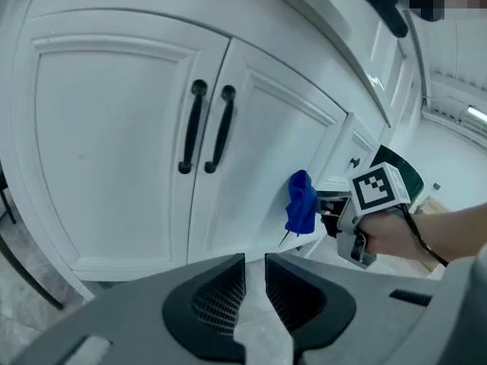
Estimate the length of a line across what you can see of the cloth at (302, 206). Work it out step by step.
Actual size ~ 14.5 cm
Edges: (301, 234), (305, 170)
Size in pixels = sqrt((305 - 301)**2 + (234 - 170)**2) = 64 px
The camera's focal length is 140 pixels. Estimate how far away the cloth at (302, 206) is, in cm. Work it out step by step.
Depth = focal length * actual size / size in pixels = 140 * 14.5 / 64 = 31.7 cm
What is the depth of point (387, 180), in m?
0.16
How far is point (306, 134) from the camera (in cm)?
26.6
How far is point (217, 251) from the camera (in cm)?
32.3
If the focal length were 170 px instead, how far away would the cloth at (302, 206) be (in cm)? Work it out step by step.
Depth = focal length * actual size / size in pixels = 170 * 14.5 / 64 = 38.5 cm
